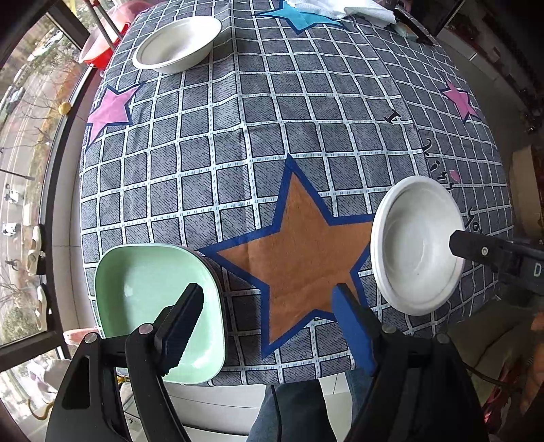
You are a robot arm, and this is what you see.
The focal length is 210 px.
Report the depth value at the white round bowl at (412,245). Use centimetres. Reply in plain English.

From where the picture was taken, the white round bowl at (412,245) is about 18.5 cm away.

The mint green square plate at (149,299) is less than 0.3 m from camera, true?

Yes.

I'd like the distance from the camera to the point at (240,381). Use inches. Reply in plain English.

The distance from the camera to the point at (240,381) is 6.8 in.

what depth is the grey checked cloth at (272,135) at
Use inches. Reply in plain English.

The grey checked cloth at (272,135) sits 7.7 in from the camera.

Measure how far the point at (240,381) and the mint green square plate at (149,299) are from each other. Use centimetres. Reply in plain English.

From the point at (240,381) to the mint green square plate at (149,299) it is 12.4 cm.

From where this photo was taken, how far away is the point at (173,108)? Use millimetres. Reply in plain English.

The point at (173,108) appears at a camera distance of 196 mm.

